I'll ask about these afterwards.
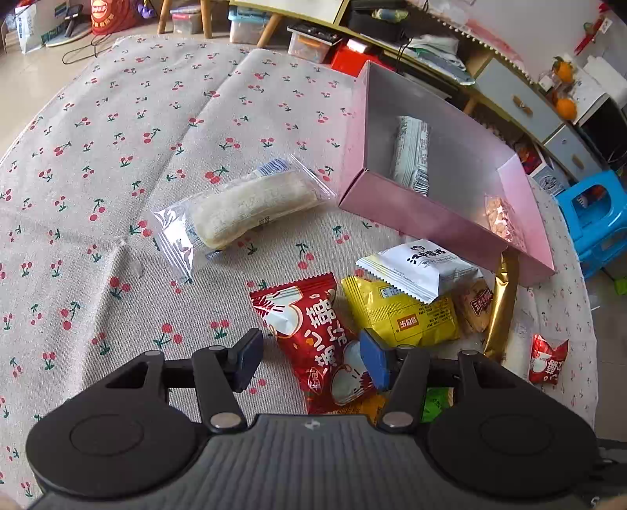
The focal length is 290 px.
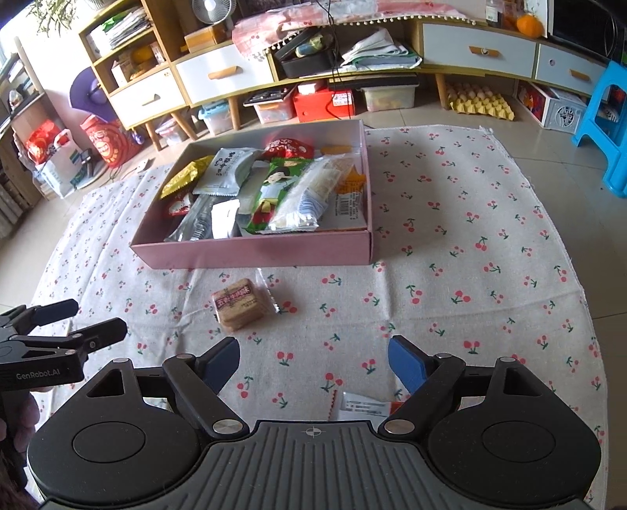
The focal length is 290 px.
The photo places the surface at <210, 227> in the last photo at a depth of 29.5 centimetres.
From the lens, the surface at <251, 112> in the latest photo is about 110.6 centimetres away.
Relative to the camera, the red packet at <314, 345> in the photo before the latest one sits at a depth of 13.8 centimetres.
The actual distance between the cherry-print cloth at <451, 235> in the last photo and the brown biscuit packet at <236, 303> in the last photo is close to 20.8 centimetres.
